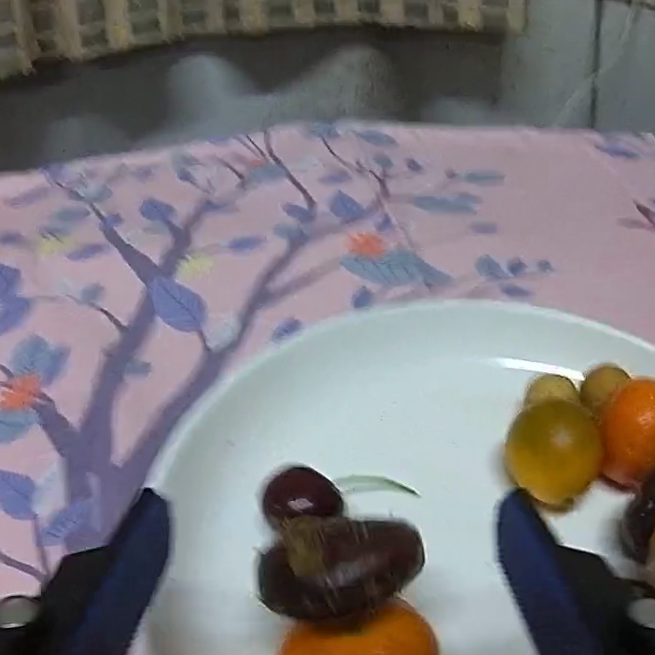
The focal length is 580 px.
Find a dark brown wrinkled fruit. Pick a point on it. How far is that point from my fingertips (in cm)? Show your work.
Where the fingertips would meet: at (330, 504), depth ≈ 13.1 cm
Dark brown wrinkled fruit: at (331, 567), depth ≈ 13.1 cm
Ahead = object depth − fingertip depth = 13.1 − 13.1 = 0.0 cm
Right of the fingertips ≈ 0.0 cm
Down from the fingertips ≈ 1.6 cm
Distance = √(ahead² + right² + down²) = √(0.0² + 0.0² + 1.6²) = 1.6 cm
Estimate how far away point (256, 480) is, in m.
0.212
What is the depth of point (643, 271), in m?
0.359
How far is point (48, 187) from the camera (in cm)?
47.5
